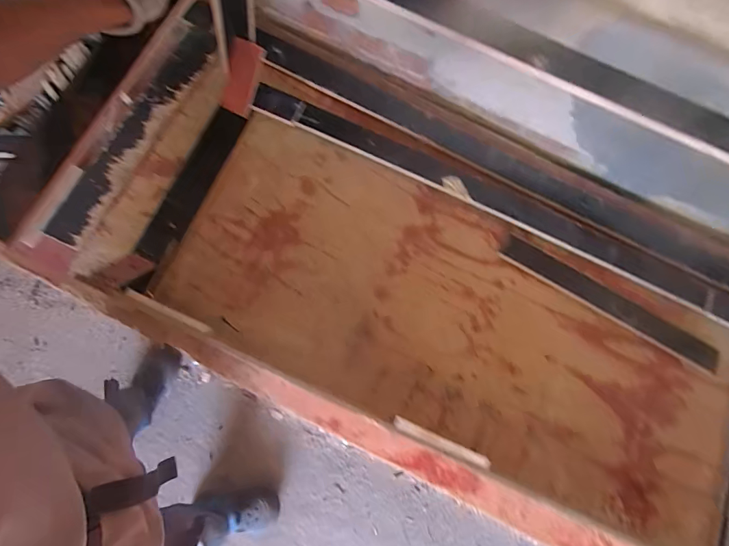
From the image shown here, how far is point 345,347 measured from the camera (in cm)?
83.5

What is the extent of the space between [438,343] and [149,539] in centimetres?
61.7

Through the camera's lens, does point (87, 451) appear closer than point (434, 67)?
Yes

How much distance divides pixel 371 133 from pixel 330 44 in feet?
0.821

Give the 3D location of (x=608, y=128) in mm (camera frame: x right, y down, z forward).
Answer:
(503, -303, 930)

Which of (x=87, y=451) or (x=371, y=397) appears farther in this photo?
(x=371, y=397)

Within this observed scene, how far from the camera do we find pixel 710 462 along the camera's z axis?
936mm

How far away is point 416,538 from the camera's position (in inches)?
54.02

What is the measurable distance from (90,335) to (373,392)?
107.9 cm

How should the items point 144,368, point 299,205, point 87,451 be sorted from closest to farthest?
point 87,451
point 299,205
point 144,368

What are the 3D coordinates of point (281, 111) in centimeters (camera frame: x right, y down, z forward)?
(-19.1, -37.1, 93.5)

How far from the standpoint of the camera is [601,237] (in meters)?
1.003

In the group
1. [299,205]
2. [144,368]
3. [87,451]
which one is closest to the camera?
[87,451]

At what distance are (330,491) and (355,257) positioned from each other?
0.869m

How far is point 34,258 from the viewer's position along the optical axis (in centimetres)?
74.8

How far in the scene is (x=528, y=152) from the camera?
3.457 ft

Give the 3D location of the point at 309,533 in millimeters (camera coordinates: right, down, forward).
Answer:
(-180, 832, 1313)

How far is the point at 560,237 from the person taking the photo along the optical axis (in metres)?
0.986

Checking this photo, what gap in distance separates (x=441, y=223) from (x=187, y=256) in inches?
22.03

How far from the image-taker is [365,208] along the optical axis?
93.5cm

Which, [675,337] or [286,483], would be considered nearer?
[675,337]

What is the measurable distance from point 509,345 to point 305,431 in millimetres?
780

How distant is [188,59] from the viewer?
0.947 m
